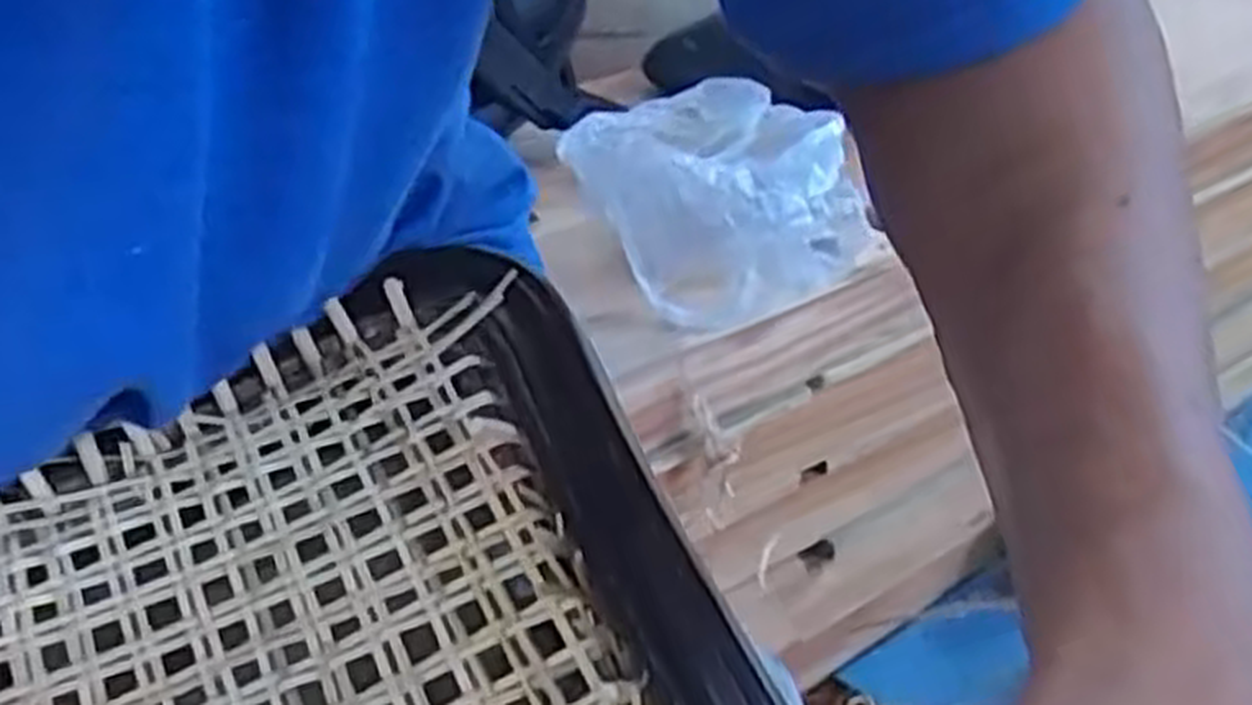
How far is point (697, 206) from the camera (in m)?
0.593
